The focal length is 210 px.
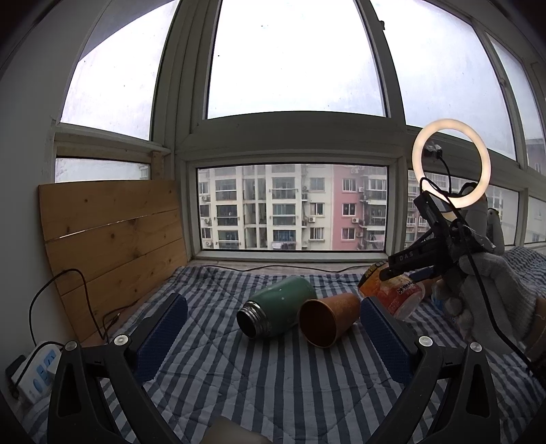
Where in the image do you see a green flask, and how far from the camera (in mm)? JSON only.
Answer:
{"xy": [278, 309], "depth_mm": 278}

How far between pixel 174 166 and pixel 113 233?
0.34 metres

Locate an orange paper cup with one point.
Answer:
[329,318]

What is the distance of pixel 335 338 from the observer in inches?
9.47

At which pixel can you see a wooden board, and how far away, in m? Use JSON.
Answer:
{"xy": [109, 236], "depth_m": 0.325}

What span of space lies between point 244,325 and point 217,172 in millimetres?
515

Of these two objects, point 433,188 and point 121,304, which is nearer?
point 121,304

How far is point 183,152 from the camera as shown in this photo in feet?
1.93

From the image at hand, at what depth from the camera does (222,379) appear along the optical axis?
0.661 feet

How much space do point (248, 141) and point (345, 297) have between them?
48.7 cm

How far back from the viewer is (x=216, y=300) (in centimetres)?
39.2

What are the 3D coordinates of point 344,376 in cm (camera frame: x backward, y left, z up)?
(-20.2, -8.5, -17.5)

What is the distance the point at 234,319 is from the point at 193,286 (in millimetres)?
171

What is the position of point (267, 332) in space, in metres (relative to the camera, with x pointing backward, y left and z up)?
(-0.269, 0.009, -0.139)

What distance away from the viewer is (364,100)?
1.705ft

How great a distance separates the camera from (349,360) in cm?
22.7

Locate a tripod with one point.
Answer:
(450,164)

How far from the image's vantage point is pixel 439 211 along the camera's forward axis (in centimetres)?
20.2

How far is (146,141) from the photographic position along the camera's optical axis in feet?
1.54

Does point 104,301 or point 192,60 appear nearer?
point 104,301

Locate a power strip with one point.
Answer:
(38, 372)

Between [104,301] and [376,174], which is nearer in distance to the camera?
[104,301]
